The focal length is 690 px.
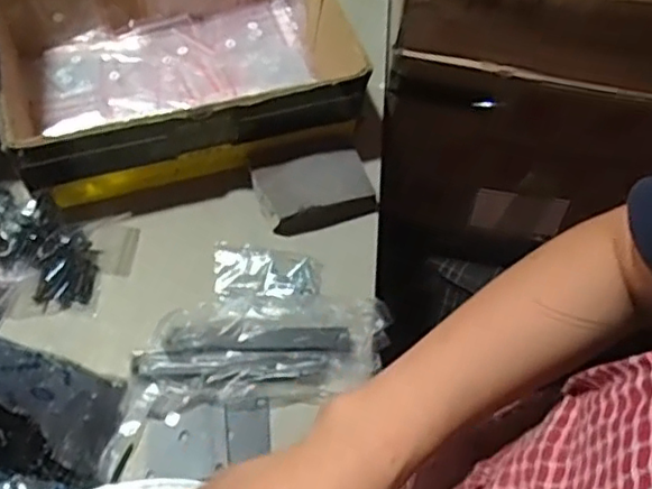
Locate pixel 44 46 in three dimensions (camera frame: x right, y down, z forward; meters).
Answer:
(-0.285, -0.200, 0.665)

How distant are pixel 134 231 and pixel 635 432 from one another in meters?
0.438

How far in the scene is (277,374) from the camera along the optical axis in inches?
20.53

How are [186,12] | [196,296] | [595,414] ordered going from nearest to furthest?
[595,414], [196,296], [186,12]

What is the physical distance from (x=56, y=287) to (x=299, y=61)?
0.327 m

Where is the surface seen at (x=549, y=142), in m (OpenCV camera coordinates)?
(0.223, -0.103, 0.706)

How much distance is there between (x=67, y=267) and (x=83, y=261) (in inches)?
0.53

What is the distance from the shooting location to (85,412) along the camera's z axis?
48.6 cm

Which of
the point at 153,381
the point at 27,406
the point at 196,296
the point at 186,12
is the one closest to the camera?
the point at 27,406

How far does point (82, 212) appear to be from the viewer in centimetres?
58.9

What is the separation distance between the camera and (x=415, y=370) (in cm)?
41.6

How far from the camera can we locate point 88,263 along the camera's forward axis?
562 millimetres

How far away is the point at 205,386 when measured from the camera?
521 millimetres

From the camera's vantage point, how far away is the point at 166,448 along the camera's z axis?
1.665ft

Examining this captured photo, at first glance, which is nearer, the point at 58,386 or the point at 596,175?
the point at 58,386

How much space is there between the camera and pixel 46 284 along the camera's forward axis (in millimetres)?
551

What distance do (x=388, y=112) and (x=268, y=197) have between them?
0.655 ft

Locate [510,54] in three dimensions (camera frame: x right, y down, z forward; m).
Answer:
(0.167, -0.174, 0.633)

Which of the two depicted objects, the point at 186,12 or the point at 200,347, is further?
the point at 186,12

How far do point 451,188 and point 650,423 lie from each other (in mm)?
537

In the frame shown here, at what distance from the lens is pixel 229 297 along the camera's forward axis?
1.827 feet

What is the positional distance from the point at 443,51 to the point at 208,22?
0.246 meters

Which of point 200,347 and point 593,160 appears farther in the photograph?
point 593,160
